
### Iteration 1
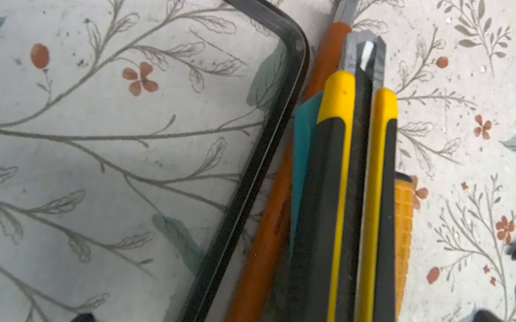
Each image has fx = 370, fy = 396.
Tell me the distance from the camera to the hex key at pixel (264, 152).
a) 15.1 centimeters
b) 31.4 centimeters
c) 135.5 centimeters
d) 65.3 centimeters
a) 15.1 centimeters

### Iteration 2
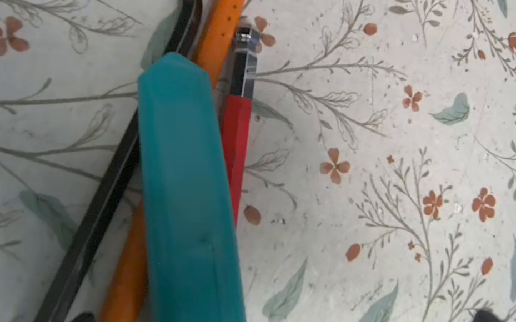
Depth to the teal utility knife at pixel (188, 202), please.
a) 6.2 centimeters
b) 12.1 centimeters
b) 12.1 centimeters
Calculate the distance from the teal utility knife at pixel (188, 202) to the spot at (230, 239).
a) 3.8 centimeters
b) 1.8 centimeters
b) 1.8 centimeters
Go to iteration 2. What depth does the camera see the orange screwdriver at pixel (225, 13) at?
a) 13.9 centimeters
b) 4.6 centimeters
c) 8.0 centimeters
a) 13.9 centimeters
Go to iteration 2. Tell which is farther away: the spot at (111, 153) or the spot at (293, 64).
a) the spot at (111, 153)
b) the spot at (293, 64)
b) the spot at (293, 64)

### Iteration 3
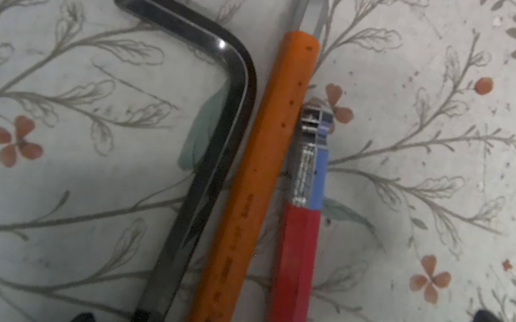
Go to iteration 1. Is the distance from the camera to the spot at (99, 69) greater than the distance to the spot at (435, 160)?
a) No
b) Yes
a) No
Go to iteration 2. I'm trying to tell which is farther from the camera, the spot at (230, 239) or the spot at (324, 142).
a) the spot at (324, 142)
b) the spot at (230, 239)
a) the spot at (324, 142)

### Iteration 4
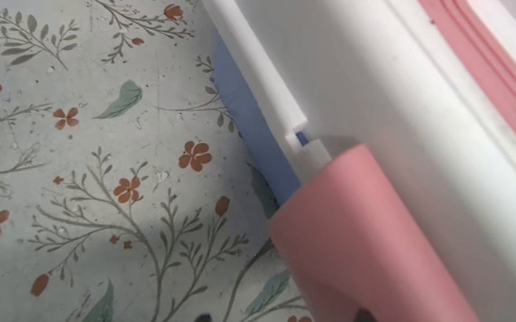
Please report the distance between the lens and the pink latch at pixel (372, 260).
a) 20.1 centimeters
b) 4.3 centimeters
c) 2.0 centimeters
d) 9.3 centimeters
d) 9.3 centimeters
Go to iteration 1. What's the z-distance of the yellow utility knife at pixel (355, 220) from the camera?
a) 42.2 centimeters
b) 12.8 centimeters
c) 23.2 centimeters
b) 12.8 centimeters
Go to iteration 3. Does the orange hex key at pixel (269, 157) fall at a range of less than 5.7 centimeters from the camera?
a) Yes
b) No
b) No
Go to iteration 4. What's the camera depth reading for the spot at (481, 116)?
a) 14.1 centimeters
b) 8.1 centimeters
b) 8.1 centimeters
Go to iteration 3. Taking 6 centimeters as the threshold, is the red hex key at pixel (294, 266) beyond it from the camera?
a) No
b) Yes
b) Yes
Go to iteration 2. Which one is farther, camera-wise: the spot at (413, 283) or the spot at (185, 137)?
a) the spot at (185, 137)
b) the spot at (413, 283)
b) the spot at (413, 283)
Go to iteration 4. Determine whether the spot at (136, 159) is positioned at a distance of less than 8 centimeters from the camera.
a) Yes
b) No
b) No
